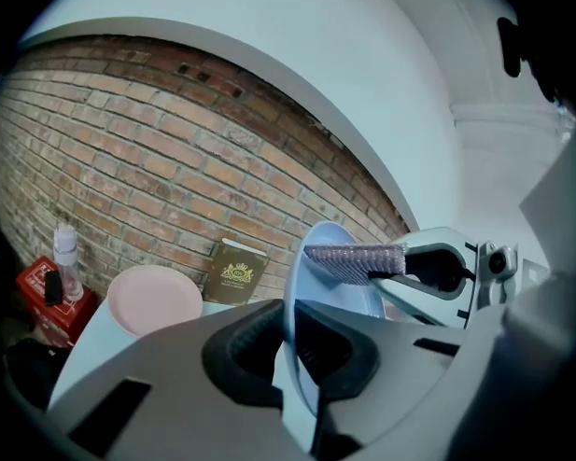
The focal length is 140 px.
**Estimate the distance between the camera and pixel [320, 107].
(A) 17 cm (B) 32 cm (C) 105 cm (D) 58 cm**
(B) 32 cm

**What's the z-distance of pixel [273, 246] from the camera?
(A) 181 cm (B) 345 cm (C) 95 cm (D) 50 cm**
(D) 50 cm

**What's the z-distance of pixel [213, 116] from the camera?
(A) 30 cm (B) 48 cm**
(A) 30 cm

**How far from the camera would you say pixel [398, 250] is?
(A) 8 cm (B) 4 cm**
(A) 8 cm

